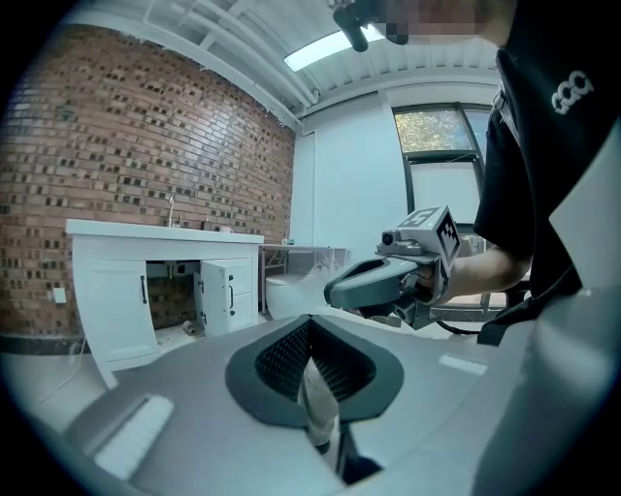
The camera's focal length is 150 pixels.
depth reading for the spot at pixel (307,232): 6 feet
